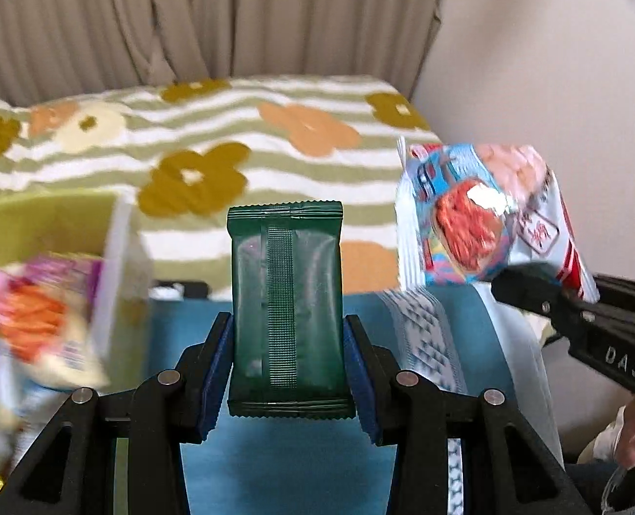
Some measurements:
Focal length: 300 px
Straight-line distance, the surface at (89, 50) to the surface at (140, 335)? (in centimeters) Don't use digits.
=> one hundred twenty-eight centimetres
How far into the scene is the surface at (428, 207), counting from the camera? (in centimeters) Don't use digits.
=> thirteen centimetres
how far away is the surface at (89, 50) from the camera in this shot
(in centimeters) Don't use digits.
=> seventy-three centimetres
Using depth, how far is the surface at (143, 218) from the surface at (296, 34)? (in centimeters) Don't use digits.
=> ninety-nine centimetres
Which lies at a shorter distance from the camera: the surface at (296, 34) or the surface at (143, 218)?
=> the surface at (143, 218)
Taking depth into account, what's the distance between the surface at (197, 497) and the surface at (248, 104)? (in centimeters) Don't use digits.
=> ninety centimetres
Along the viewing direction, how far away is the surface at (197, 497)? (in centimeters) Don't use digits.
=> eighteen centimetres
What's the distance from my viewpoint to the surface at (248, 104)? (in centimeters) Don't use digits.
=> seventy-nine centimetres
